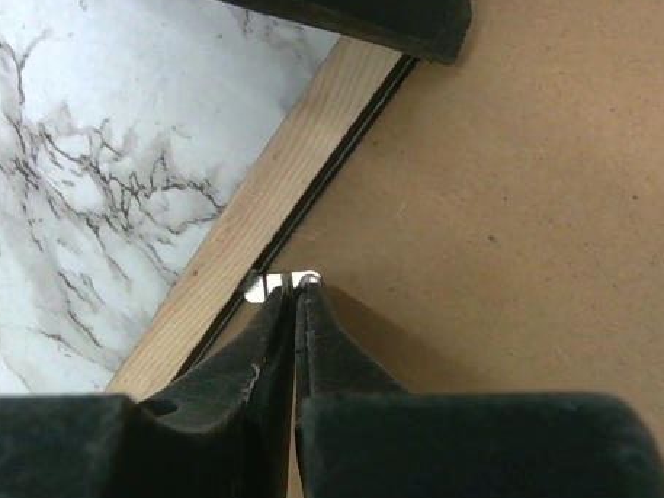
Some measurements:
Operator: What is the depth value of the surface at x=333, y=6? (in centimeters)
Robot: Approximately 9.9 centimeters.
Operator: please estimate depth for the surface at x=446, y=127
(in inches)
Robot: Estimated at 5.5 inches.
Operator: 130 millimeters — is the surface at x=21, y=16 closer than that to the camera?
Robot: No
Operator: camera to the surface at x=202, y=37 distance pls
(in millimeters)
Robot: Maybe 169 millimeters.
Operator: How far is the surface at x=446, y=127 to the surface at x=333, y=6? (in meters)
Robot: Around 0.051 meters.
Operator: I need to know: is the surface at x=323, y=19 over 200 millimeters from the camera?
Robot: No
